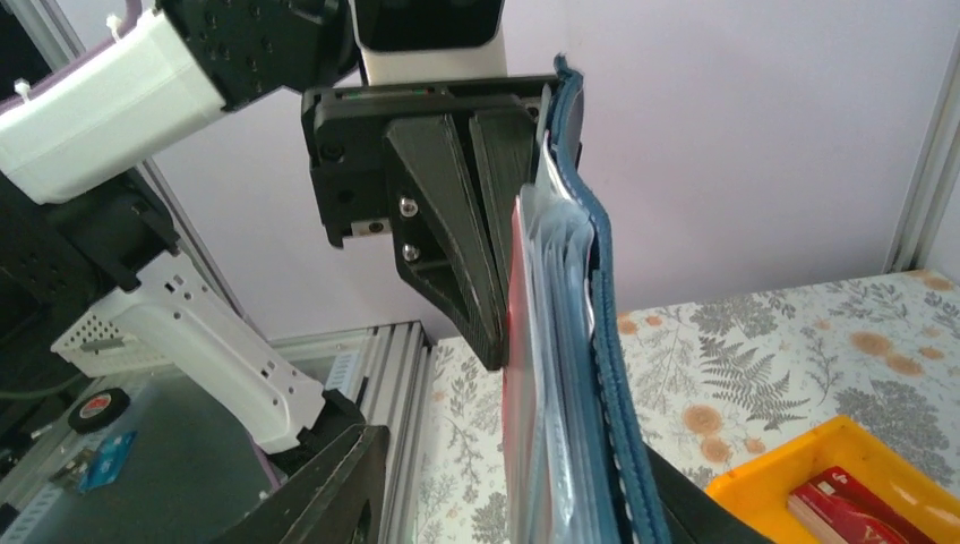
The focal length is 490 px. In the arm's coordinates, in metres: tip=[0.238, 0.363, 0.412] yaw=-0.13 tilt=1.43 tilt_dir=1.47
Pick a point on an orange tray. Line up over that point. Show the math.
Orange tray: pixel (751, 490)
Where the gripper would land: below the picture
Gap right in the picture ≈ 0.169 m
Gap up in the picture ≈ 0.195 m
Picture right, in the arm's axes = (cos(yaw), sin(yaw)) = (cos(-0.13), sin(-0.13)) = (0.992, -0.130)
Picture up, in the arm's axes = (-sin(yaw), cos(yaw)) = (0.130, 0.992)
Move = gap right · picture right + gap up · picture up = 0.169 · (0.992, -0.130) + 0.195 · (0.130, 0.992) = (0.193, 0.171) m
Goal = tip + move = (0.238, 0.363) + (0.193, 0.171) = (0.431, 0.534) m
Distance to move = √(0.193² + 0.171²) = 0.258 m
Lined up before the move (within 0.02 m)? 0.258 ≥ 0.02, so no
